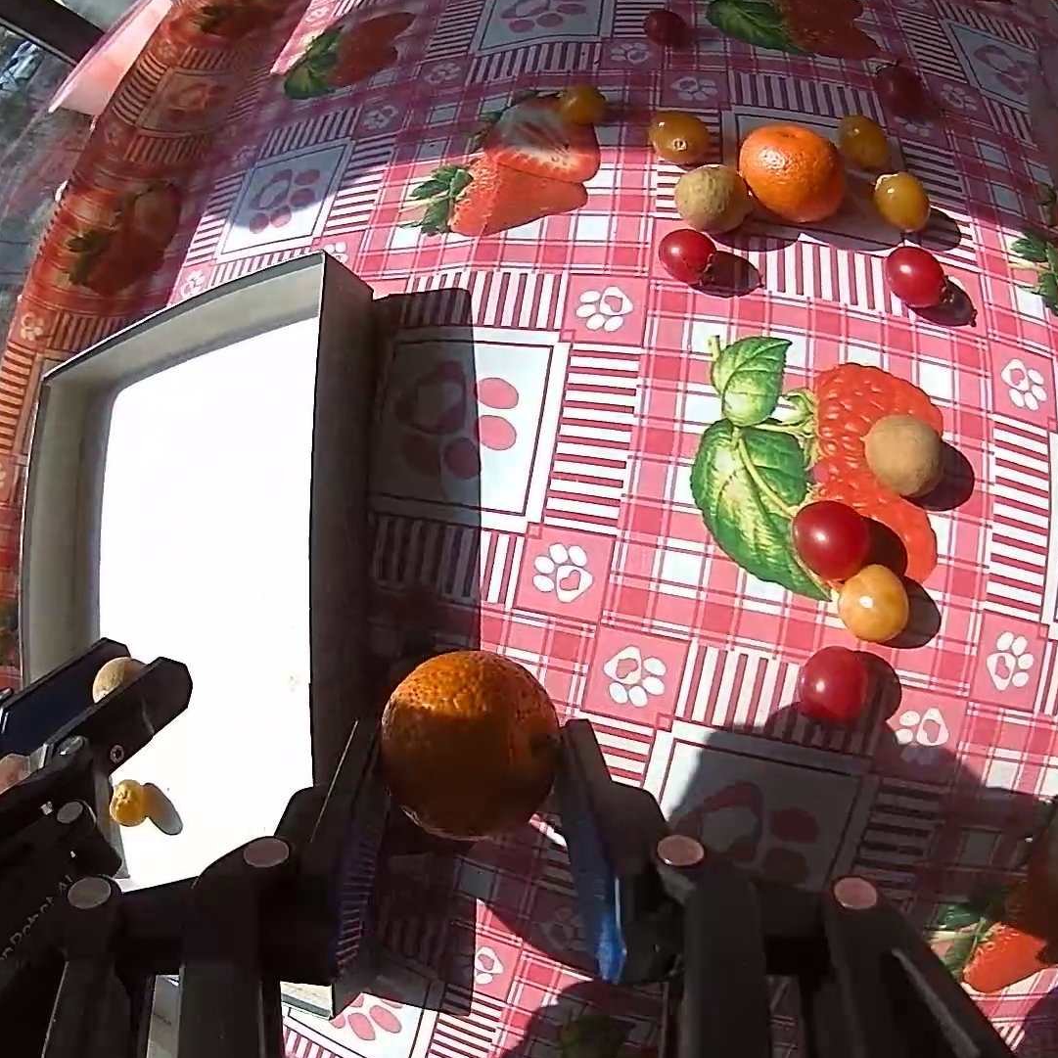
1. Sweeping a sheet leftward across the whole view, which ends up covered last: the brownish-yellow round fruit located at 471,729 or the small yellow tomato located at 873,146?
the brownish-yellow round fruit
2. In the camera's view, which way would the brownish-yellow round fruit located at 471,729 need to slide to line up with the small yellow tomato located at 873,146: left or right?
right
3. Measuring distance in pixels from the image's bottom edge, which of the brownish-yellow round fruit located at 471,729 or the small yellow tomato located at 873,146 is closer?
the brownish-yellow round fruit
